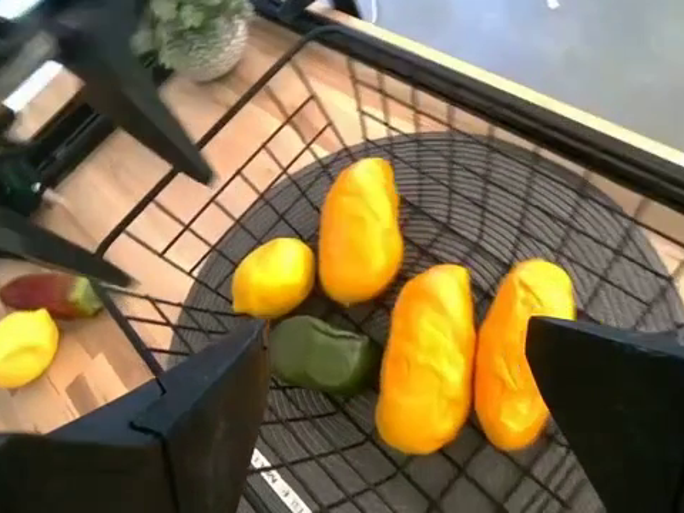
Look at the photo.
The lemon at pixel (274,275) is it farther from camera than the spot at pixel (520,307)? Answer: Yes.
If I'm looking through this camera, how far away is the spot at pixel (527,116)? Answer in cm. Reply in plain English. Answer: In camera coordinates, the spot at pixel (527,116) has a depth of 37.5 centimeters.
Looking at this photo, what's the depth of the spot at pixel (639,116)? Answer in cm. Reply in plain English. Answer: The range from the camera to the spot at pixel (639,116) is 123.3 centimeters.
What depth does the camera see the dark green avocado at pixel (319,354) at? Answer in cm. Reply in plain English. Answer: The distance between the lens and the dark green avocado at pixel (319,354) is 29.7 centimeters.
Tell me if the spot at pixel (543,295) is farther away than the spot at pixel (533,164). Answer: No.
